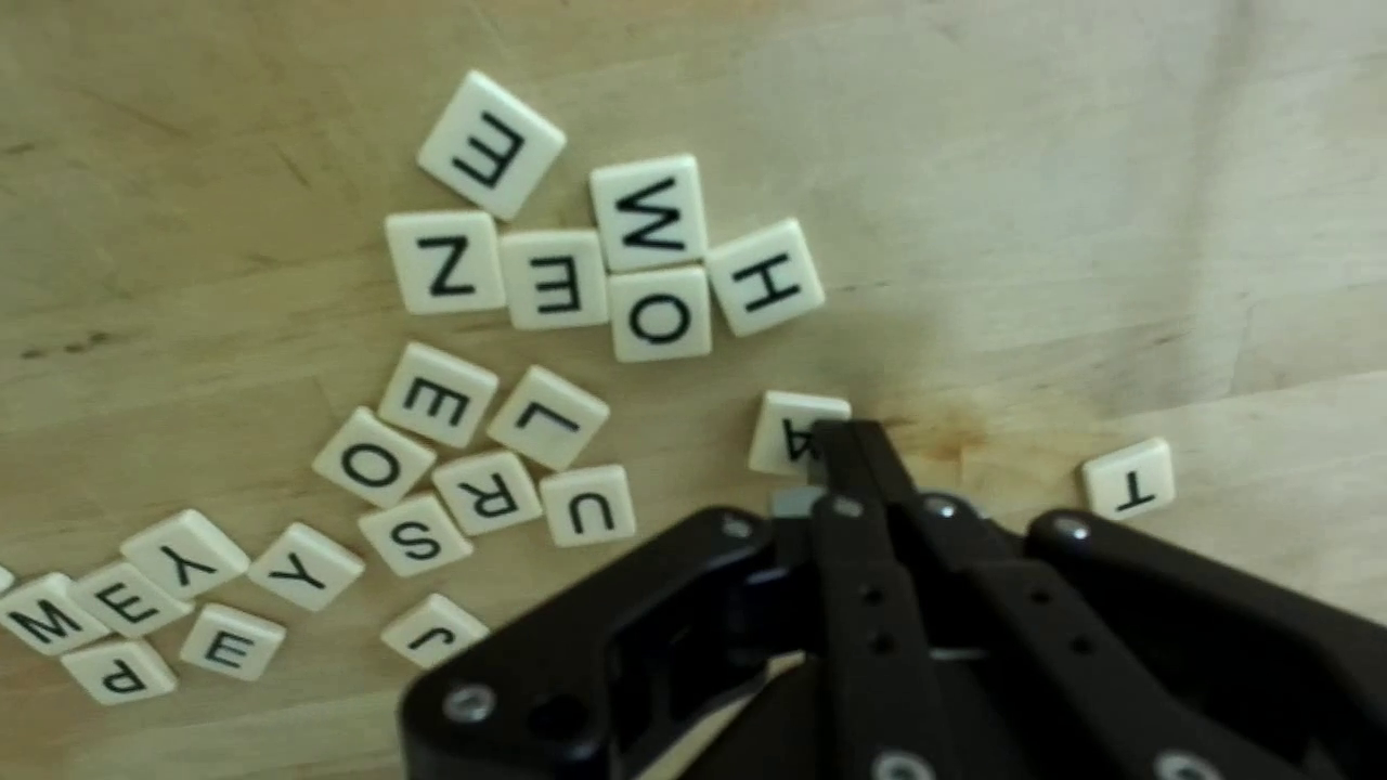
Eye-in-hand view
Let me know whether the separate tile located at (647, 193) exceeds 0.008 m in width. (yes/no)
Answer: Yes.
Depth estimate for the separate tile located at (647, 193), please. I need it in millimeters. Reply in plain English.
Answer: Along the camera's viewing axis, the separate tile located at (647, 193) is 138 mm out.
